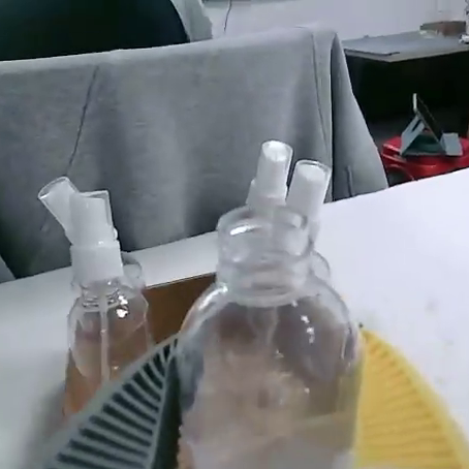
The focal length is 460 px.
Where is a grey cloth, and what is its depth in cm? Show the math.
Location: (162, 126)
Opposite edges: (108, 53), (154, 244)
Apparent size = √((154 − 108)² + (244 − 53)²) = 196 px
True size ≈ 19.2 cm
Depth = focal length × true size / apparent size = 460 × 19.2 / 196 = 45.1 cm
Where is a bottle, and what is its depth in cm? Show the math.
Location: (268, 353)
Opposite edges: (177, 350), (361, 350)
Apparent size = 361 − 177 = 184 px
True size ≈ 4.2 cm
Depth = focal length × true size / apparent size = 460 × 4.2 / 184 = 10.5 cm
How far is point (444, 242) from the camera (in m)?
0.458
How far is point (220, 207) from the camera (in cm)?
52.1
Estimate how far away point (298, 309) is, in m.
0.099
